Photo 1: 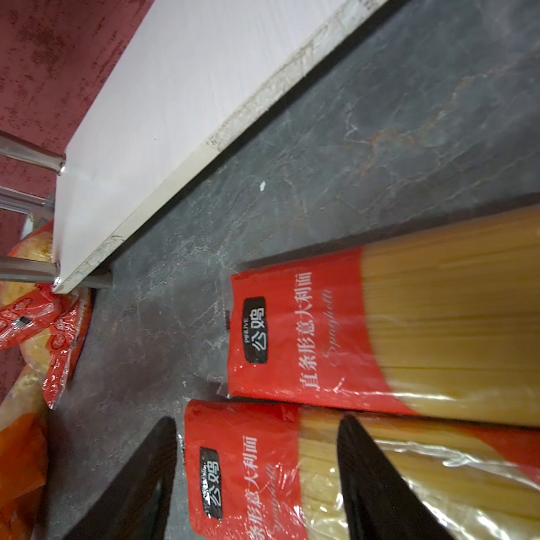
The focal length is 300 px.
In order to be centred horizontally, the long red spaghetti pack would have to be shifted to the left.
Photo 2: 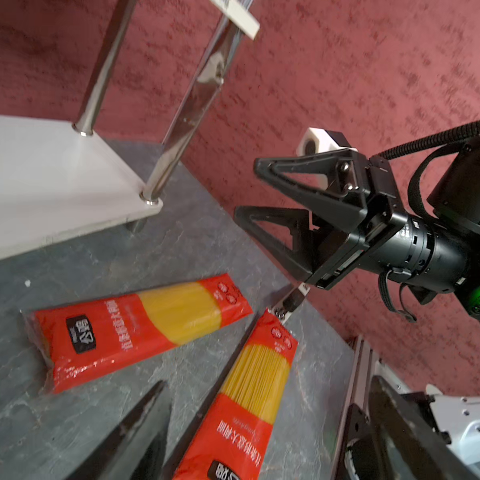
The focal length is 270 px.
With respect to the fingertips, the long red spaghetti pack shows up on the left side of the frame.
